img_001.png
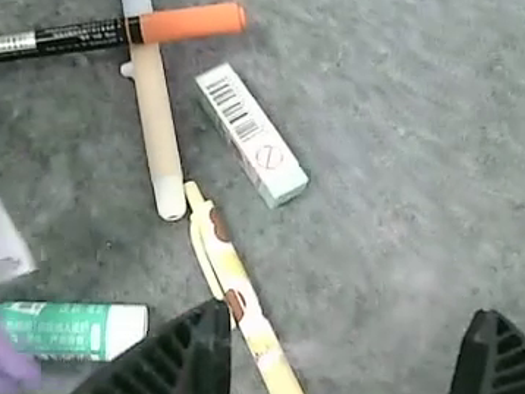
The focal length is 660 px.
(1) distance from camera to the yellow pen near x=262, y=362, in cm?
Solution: approximately 23.7 cm
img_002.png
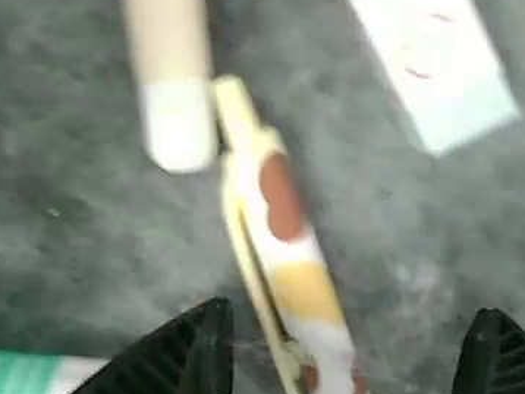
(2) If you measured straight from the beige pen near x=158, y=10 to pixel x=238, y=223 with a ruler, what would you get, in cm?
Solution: approximately 3.9 cm
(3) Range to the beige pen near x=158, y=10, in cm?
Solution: approximately 11.3 cm
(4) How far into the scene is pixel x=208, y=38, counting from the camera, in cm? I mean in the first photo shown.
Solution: approximately 29.8 cm
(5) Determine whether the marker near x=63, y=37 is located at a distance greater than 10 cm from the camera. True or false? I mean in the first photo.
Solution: true
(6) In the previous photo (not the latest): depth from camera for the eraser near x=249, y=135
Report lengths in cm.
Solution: approximately 26.5 cm
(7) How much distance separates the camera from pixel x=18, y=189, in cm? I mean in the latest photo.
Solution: approximately 12.4 cm
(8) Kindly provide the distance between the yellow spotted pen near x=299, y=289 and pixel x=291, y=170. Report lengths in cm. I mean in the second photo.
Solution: approximately 2.3 cm
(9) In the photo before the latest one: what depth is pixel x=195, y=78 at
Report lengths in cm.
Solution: approximately 27.3 cm
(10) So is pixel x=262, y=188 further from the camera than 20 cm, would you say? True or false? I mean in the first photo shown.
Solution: true
